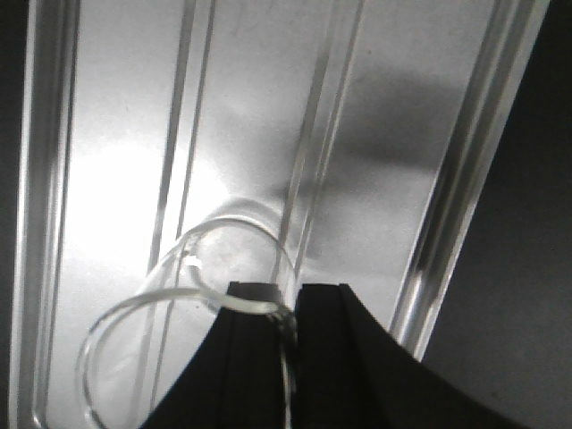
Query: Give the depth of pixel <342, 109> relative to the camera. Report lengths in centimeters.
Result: Pixel <342, 109> sits about 14.2 centimeters away.
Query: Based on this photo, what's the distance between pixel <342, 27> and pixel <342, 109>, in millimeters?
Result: Close to 25 millimeters.
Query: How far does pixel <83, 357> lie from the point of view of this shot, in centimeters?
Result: Pixel <83, 357> sits about 18.0 centimeters away.
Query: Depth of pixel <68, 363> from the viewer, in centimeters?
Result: It's 18.1 centimeters away.
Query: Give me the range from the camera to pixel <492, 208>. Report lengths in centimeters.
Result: It's roughly 14.4 centimeters from the lens.
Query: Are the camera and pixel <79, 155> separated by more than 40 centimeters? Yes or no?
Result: no
